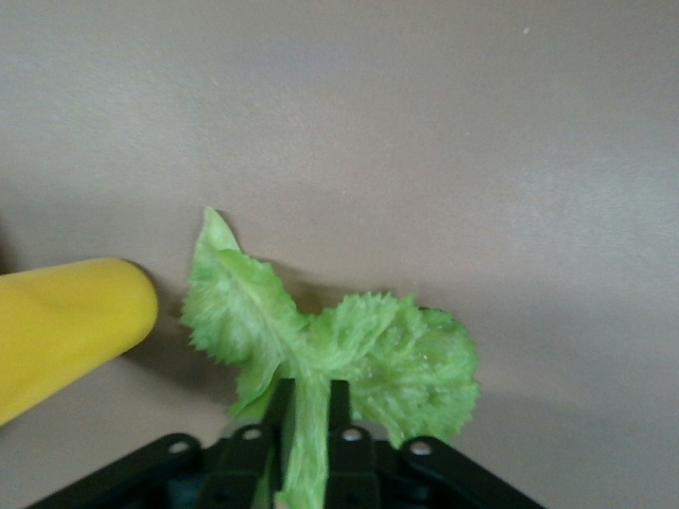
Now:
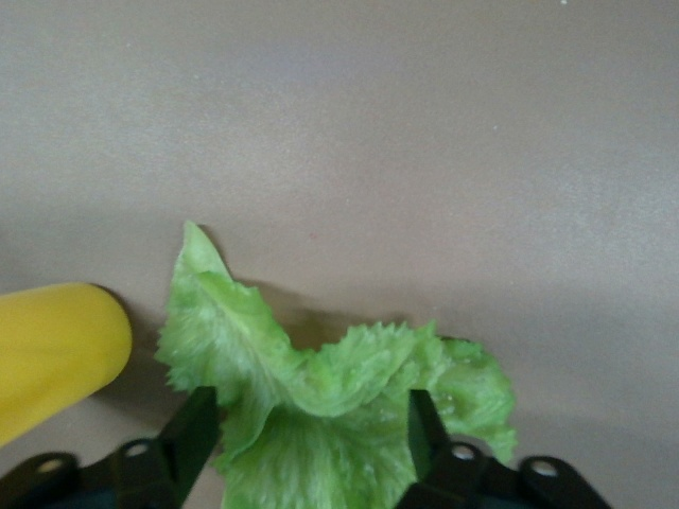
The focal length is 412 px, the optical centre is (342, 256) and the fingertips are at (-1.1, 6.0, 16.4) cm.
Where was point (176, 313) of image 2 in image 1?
[196, 285]
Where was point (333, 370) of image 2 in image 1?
[331, 330]
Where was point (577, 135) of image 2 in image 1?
[534, 141]
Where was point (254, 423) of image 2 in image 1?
[263, 376]
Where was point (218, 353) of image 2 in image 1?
[232, 319]
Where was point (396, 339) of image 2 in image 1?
[382, 306]
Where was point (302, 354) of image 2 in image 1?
[306, 318]
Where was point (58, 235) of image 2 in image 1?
[93, 217]
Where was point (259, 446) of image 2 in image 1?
[267, 396]
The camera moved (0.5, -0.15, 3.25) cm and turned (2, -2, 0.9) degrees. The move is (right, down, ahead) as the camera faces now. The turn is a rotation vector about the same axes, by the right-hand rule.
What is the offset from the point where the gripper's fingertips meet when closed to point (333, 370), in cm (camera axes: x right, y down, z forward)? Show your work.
In image 1: (331, 330)
Lens distortion: small
With the camera's turn undone = (331, 330) rotated by (-2, 2, -0.9) degrees = (347, 345)
Disparity in y = 345 − 370 = -25 px
Pixels from centre = 345 − 256 = 89 px
Depth = (focal length × move down − pixels from centre × move ahead) / disparity = (412 × (-0.15) − 89 × 3.25) / (-25) = (-61.8 − 289.25) / (-25) = -351.05 / (-25) = 14.0 cm
Right of the camera = (x − centre x) × depth / focal length = (333 − 342) × 14.0 / 412 = -0.3 cm
Down from the camera = (y − centre y) × depth / focal length = (370 − 256) × 14.0 / 412 = 3.9 cm
Offset = (right, down, depth) − fingertips = (-0.3, 3.9, 14.0) − (-1.1, 6.0, 16.4) = (0.8, -2.1, -2.4) cm
Would the fingertips close on that exact spot? no
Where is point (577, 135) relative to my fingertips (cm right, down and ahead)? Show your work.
In image 1: (534, 141)
Lens distortion: small
With the camera's turn undone = (534, 141) rotated by (-2, 2, -0.9) degrees = (548, 151)
Disparity in x = 548 − 577 = -29 px
Pixels from centre = 548 − 342 = 206 px
Depth = (focal length × move right − pixels from centre × move ahead) / disparity = (412 × 0.5 − 206 × 3.25) / (-29) = (206 − 669.5) / (-29) = -463.5 / (-29) = 16.0 cm
Right of the camera ≈ 9.3 cm
Down from the camera ≈ -4.8 cm
Offset = (right, down, depth) − fingertips = (9.3, -4.8, 16.0) − (-1.1, 6.0, 16.4) = (10.4, -10.8, -0.4) cm
Would the fingertips close on that exact spot? no
